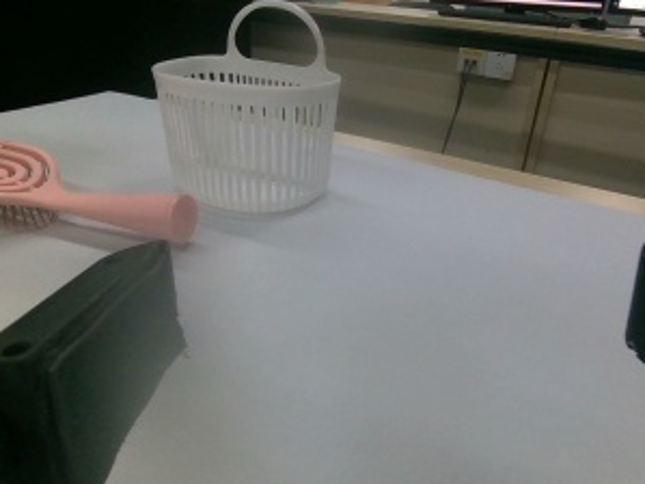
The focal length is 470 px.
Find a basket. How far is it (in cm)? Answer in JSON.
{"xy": [246, 109], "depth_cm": 30.4}
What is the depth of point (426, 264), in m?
0.298
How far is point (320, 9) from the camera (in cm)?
155.1
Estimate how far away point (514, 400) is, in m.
0.203
